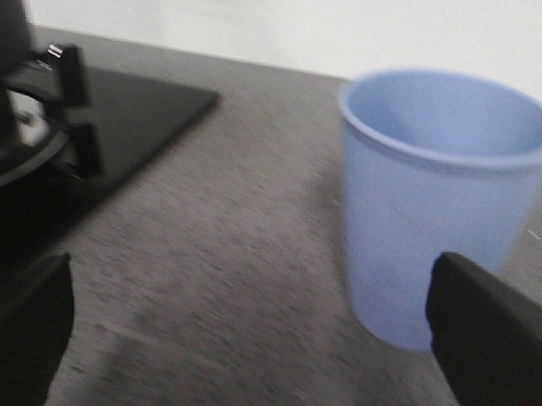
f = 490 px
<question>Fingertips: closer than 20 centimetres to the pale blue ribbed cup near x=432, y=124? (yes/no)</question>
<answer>Yes</answer>
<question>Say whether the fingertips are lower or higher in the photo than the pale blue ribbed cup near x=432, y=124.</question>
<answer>Lower</answer>
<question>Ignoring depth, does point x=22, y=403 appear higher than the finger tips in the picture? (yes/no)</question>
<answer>No</answer>
